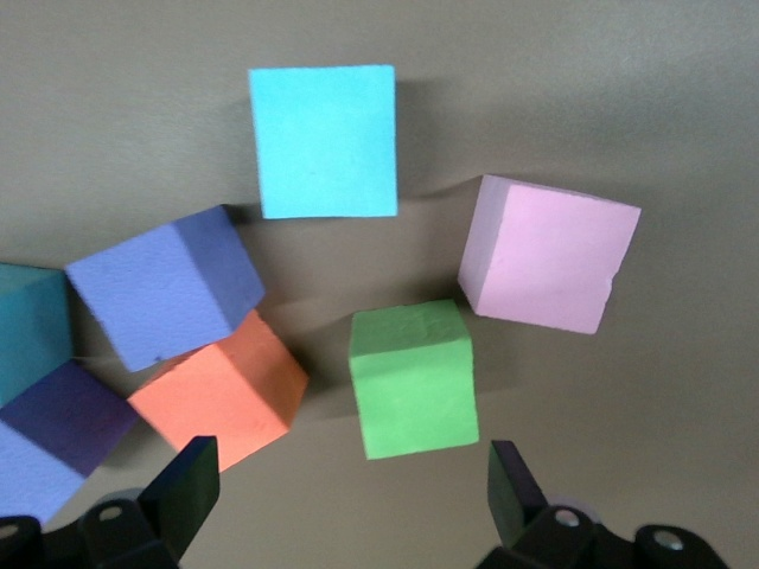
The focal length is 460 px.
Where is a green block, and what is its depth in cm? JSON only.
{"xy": [412, 364], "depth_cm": 22.6}
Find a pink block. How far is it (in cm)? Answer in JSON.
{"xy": [547, 248], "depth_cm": 20.6}
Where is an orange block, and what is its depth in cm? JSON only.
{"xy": [235, 390], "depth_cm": 23.3}
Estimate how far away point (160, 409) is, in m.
0.237
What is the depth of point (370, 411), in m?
0.234
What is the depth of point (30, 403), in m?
0.255
